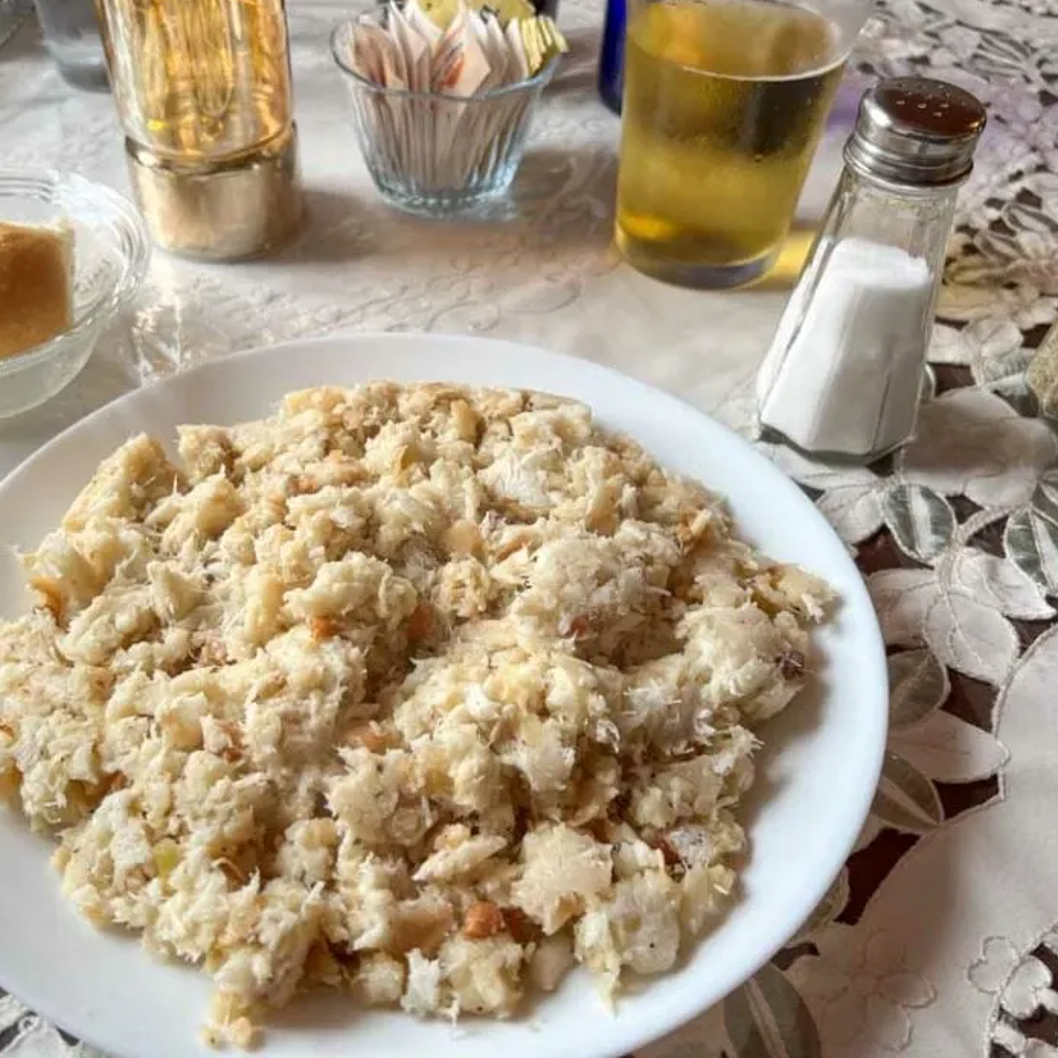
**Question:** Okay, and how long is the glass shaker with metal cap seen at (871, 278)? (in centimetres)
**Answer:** Roughly 11 centimetres at its longest.

